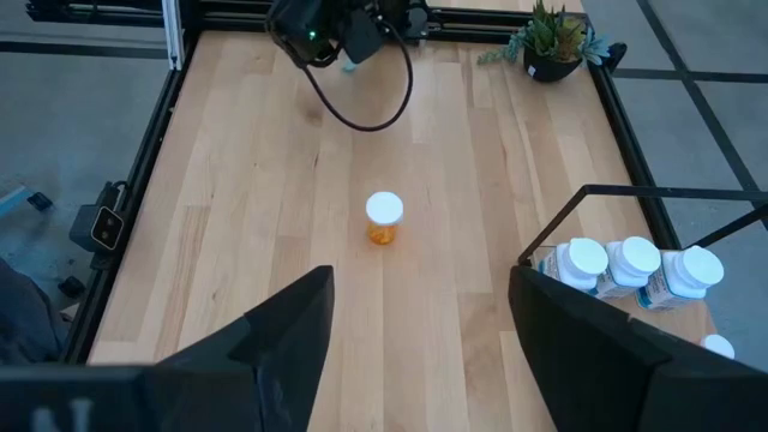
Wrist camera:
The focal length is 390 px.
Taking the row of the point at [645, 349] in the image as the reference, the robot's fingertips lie above it.
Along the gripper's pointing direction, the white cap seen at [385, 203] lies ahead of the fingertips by 0.35 metres.
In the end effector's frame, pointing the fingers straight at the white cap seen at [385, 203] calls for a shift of 0.01 metres to the left and 0.10 metres down.
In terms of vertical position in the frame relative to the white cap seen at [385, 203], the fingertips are further down.
